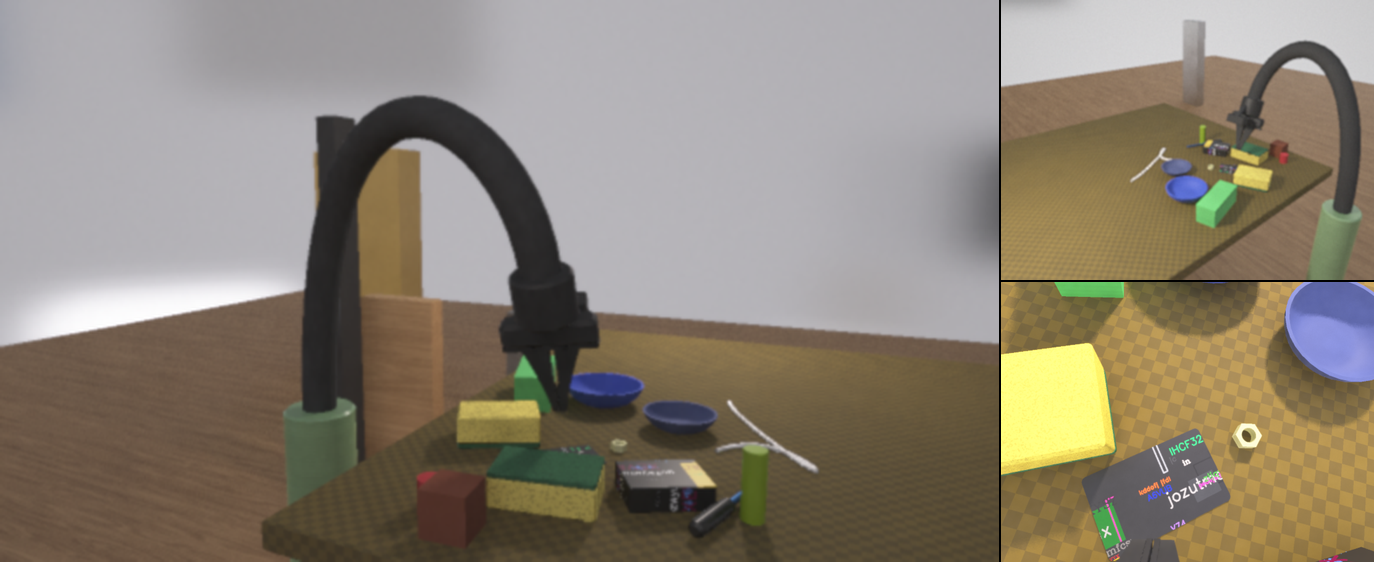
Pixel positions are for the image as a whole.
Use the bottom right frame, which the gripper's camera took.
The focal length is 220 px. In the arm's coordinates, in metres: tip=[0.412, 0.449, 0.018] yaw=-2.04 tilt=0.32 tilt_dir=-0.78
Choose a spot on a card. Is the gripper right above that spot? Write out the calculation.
Card: pixel (1154, 491)
Spot straight below the gripper: (1155, 517)
Error right in the picture ≈ -0.001 m
Error up in the picture ≈ 0.016 m
Picture right, in the arm's axes = (cos(yaw), sin(yaw)) = (cos(-2.04), sin(-2.04)) = (-0.452, -0.892)
Picture up, in the arm's axes = (-sin(yaw), cos(yaw)) = (0.892, -0.452)
Move = error right * picture right + error up * picture up = -0.001 * (-0.452, -0.892) + 0.016 * (0.892, -0.452) = (0.015, -0.006) m
Target = tip + move = (0.412, 0.449) + (0.015, -0.006) = (0.427, 0.443) m
Length of the move = sqrt(0.015^2 + (-0.006)^2) = 0.016 m
Lined up (within 0.02 m)? 0.016 < 0.02, so yes
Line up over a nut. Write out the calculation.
Nut: pixel (1252, 433)
Spot straight below the gripper: (1155, 517)
Error right in the picture ≈ 0.067 m
Error up in the picture ≈ 0.058 m
Picture right, in the arm's axes = (cos(yaw), sin(yaw)) = (cos(-2.04), sin(-2.04)) = (-0.452, -0.892)
Picture up, in the arm's axes = (-sin(yaw), cos(yaw)) = (0.892, -0.452)
Move = error right * picture right + error up * picture up = 0.067 * (-0.452, -0.892) + 0.058 * (0.892, -0.452) = (0.021, -0.086) m
Target = tip + move = (0.412, 0.449) + (0.021, -0.086) = (0.433, 0.363) m
Length of the move = sqrt(0.021^2 + (-0.086)^2) = 0.089 m
Lined up before moving (within 0.02 m)? 0.089 >= 0.02, so no
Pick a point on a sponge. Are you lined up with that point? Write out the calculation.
Sponge: pixel (1042, 410)
Spot straight below the gripper: (1155, 517)
Error right in the picture ≈ -0.061 m
Error up in the picture ≈ 0.059 m
Picture right, in the arm's axes = (cos(yaw), sin(yaw)) = (cos(-2.04), sin(-2.04)) = (-0.452, -0.892)
Picture up, in the arm's axes = (-sin(yaw), cos(yaw)) = (0.892, -0.452)
Move = error right * picture right + error up * picture up = -0.061 * (-0.452, -0.892) + 0.059 * (0.892, -0.452) = (0.080, 0.028) m
Target = tip + move = (0.412, 0.449) + (0.080, 0.028) = (0.492, 0.477) m
Length of the move = sqrt(0.080^2 + 0.028^2) = 0.085 m
Lined up (within 0.02 m)? 0.085 >= 0.02, so no
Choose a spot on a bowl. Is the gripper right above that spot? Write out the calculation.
Bowl: pixel (1333, 328)
Spot straight below the gripper: (1155, 517)
Error right in the picture ≈ 0.144 m
Error up in the picture ≈ 0.150 m
Picture right, in the arm's axes = (cos(yaw), sin(yaw)) = (cos(-2.04), sin(-2.04)) = (-0.452, -0.892)
Picture up, in the arm's axes = (-sin(yaw), cos(yaw)) = (0.892, -0.452)
Move = error right * picture right + error up * picture up = 0.144 * (-0.452, -0.892) + 0.150 * (0.892, -0.452) = (0.069, -0.196) m
Target = tip + move = (0.412, 0.449) + (0.069, -0.196) = (0.481, 0.253) m
Length of the move = sqrt(0.069^2 + (-0.196)^2) = 0.208 m
Lined up (within 0.02 m)? 0.208 >= 0.02, so no
